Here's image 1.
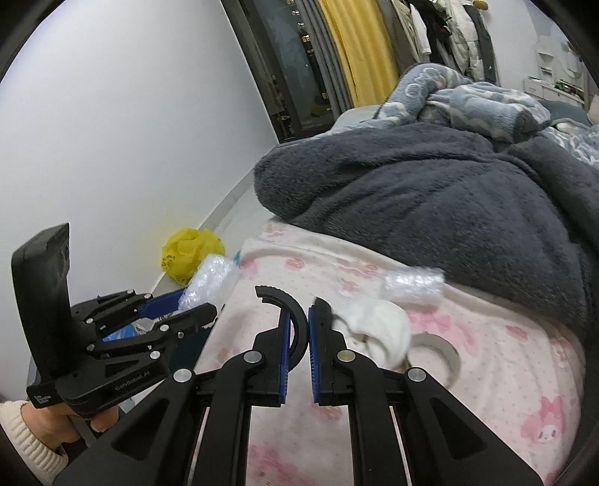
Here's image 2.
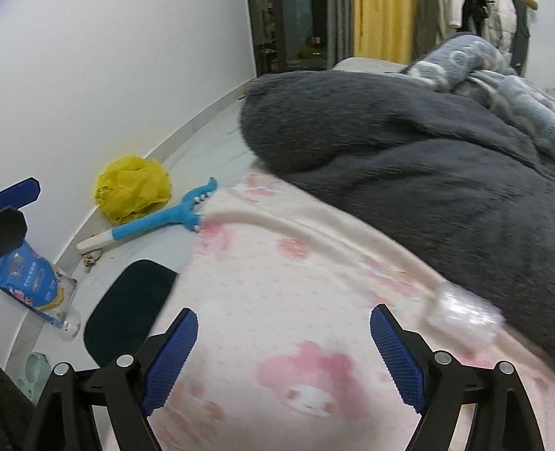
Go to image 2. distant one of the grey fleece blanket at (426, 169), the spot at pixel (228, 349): grey fleece blanket at (426, 169)
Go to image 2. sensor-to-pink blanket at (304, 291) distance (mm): 176
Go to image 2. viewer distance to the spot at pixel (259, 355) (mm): 146
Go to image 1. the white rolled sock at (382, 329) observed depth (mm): 159
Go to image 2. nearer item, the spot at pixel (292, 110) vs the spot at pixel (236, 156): spot at pixel (292, 110)
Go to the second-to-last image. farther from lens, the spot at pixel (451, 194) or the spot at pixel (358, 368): spot at pixel (451, 194)
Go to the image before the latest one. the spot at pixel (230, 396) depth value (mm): 57
